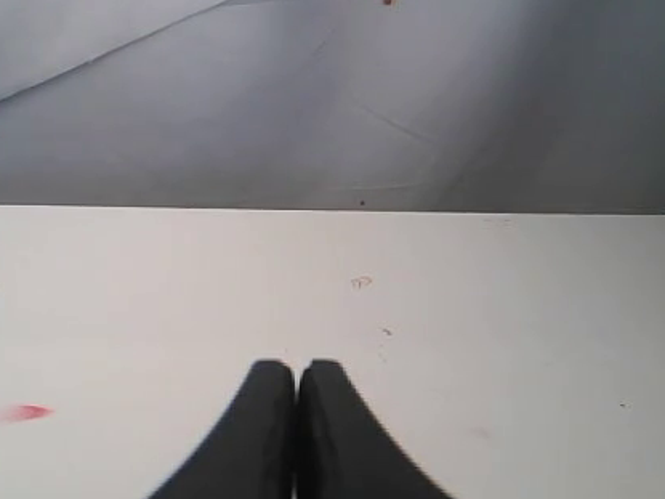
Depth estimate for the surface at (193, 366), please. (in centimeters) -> Looks like 48.8 centimeters.
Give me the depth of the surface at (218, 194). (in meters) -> The camera is 1.017 meters from the surface at (218, 194).
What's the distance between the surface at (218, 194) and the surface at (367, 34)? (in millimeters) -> roughly 276 millimeters
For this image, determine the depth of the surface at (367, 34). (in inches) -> Depth: 36.8 inches.
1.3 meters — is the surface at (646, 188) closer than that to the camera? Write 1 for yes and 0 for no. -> 1
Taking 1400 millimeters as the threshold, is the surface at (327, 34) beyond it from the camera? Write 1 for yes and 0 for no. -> 0
